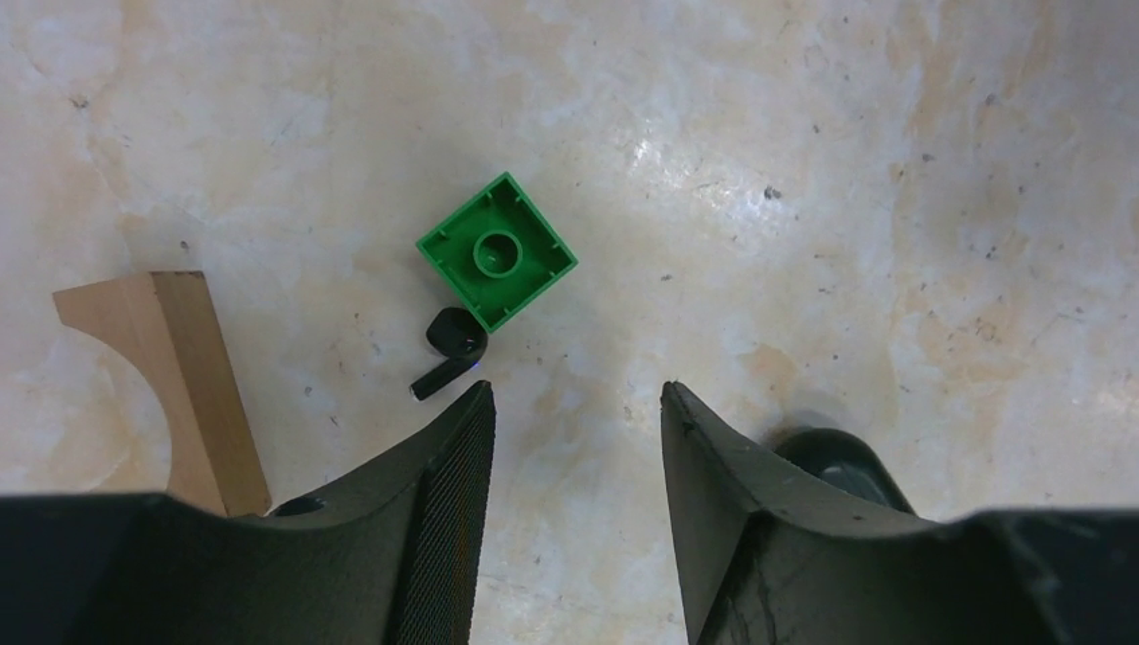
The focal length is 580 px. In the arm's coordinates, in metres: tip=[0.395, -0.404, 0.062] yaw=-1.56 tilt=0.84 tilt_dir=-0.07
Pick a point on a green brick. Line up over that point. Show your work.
Green brick: pixel (496, 251)
Spot straight below the gripper: (568, 378)
Offset right in the picture ≈ -0.022 m
Offset up in the picture ≈ 0.038 m
Picture right, in the arm's axes = (cos(yaw), sin(yaw)) = (cos(-1.56), sin(-1.56)) = (0.011, -1.000)
Picture up, in the arm's axes = (-sin(yaw), cos(yaw)) = (1.000, 0.011)
Move = offset right * picture right + offset up * picture up = -0.022 * (0.011, -1.000) + 0.038 * (1.000, 0.011) = (0.038, 0.022) m
Target = tip + move = (0.395, -0.404) + (0.038, 0.022) = (0.433, -0.382) m
Distance to move = sqrt(0.038^2 + 0.022^2) = 0.044 m
Lined up before the move (within 0.02 m)? 0.044 >= 0.02, so no
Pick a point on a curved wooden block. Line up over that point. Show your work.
Curved wooden block: pixel (175, 376)
Spot straight below the gripper: (568, 378)
Offset right in the picture ≈ -0.104 m
Offset up in the picture ≈ 0.005 m
Picture right, in the arm's axes = (cos(yaw), sin(yaw)) = (cos(-1.56), sin(-1.56)) = (0.011, -1.000)
Picture up, in the arm's axes = (-sin(yaw), cos(yaw)) = (1.000, 0.011)
Move = offset right * picture right + offset up * picture up = -0.104 * (0.011, -1.000) + 0.005 * (1.000, 0.011) = (0.004, 0.104) m
Target = tip + move = (0.395, -0.404) + (0.004, 0.104) = (0.399, -0.300) m
Distance to move = sqrt(0.004^2 + 0.104^2) = 0.104 m
Lined up before the move (within 0.02 m)? 0.104 >= 0.02, so no
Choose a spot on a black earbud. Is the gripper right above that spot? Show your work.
Black earbud: pixel (450, 347)
Spot straight below the gripper: (568, 378)
Offset right in the picture ≈ -0.036 m
Offset up in the picture ≈ 0.011 m
Picture right, in the arm's axes = (cos(yaw), sin(yaw)) = (cos(-1.56), sin(-1.56)) = (0.011, -1.000)
Picture up, in the arm's axes = (-sin(yaw), cos(yaw)) = (1.000, 0.011)
Move = offset right * picture right + offset up * picture up = -0.036 * (0.011, -1.000) + 0.011 * (1.000, 0.011) = (0.011, 0.036) m
Target = tip + move = (0.395, -0.404) + (0.011, 0.036) = (0.406, -0.368) m
Distance to move = sqrt(0.011^2 + 0.036^2) = 0.038 m
Lined up (within 0.02 m)? 0.038 >= 0.02, so no
